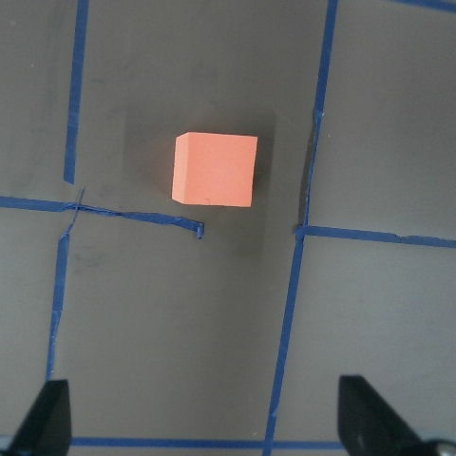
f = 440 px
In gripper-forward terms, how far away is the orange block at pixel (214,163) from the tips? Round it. 0.22 m
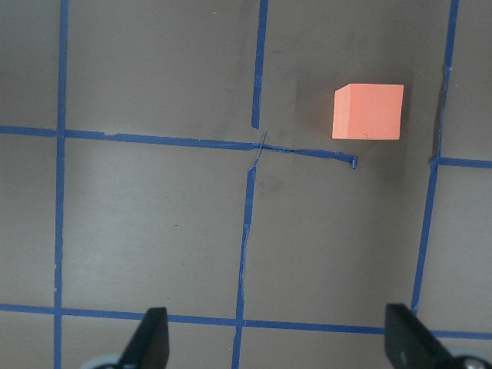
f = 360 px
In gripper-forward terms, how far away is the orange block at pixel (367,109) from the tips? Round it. 0.25 m
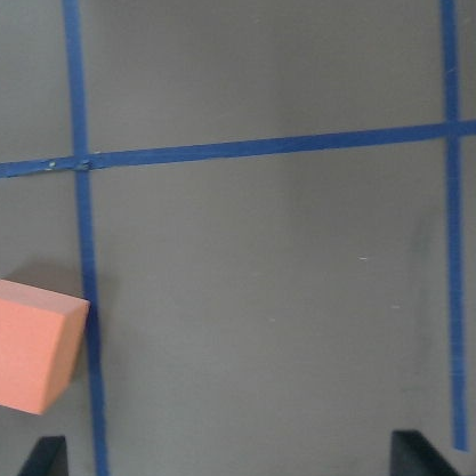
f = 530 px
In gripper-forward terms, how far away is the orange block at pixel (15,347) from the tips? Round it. 0.14 m
